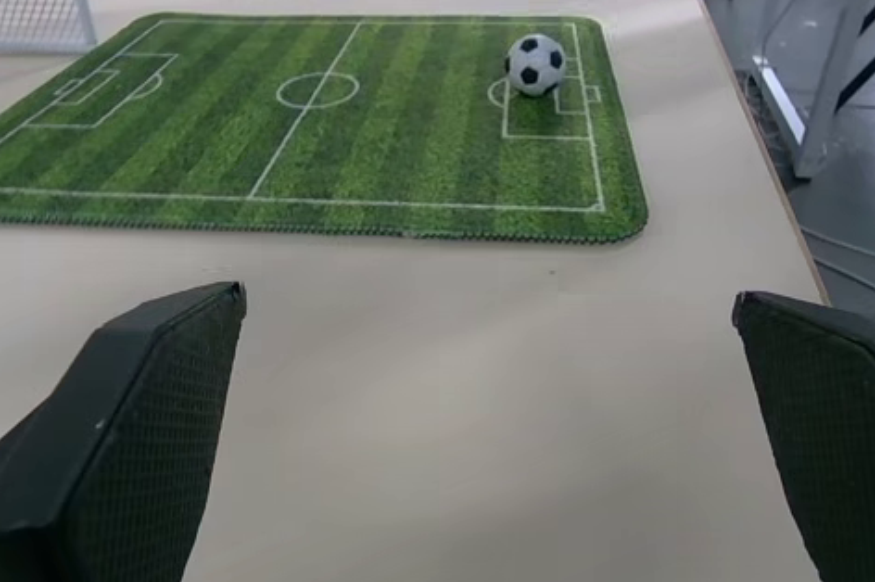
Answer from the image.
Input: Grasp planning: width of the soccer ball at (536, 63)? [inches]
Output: 0.8
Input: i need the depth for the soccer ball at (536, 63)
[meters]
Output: 0.261
